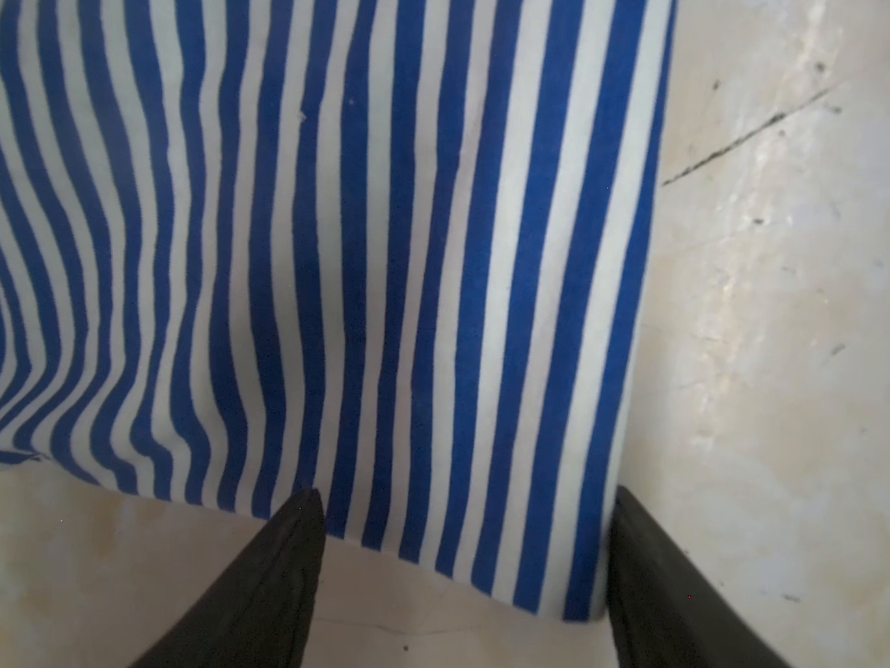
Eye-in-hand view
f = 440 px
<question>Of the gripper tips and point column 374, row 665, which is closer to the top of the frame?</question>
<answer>the gripper tips</answer>
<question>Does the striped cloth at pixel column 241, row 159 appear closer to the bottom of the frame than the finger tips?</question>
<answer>no</answer>
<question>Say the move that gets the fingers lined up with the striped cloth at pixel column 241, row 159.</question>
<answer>0.046 metres left, 0.065 metres up</answer>
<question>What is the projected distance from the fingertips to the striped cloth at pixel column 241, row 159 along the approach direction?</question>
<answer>0.038 metres</answer>
